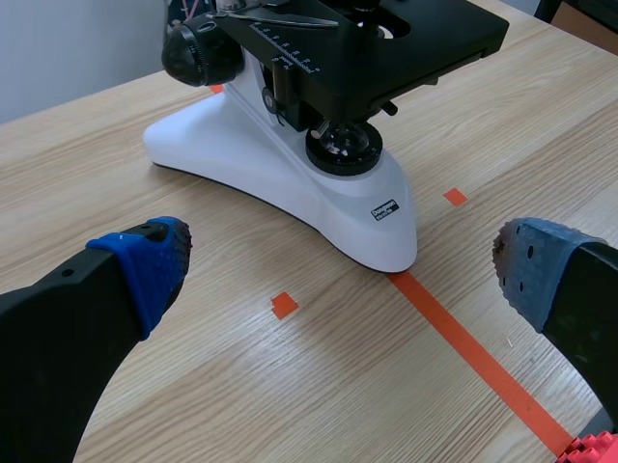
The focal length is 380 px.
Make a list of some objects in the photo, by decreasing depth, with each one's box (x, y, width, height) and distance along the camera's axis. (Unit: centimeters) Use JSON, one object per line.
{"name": "orange tape strip", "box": [443, 188, 24, 18], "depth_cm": 40.2}
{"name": "white microscope", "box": [144, 0, 364, 273], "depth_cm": 33.4}
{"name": "orange tape strip", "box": [272, 292, 26, 28], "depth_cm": 32.5}
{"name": "orange tape strip", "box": [388, 272, 185, 184], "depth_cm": 27.0}

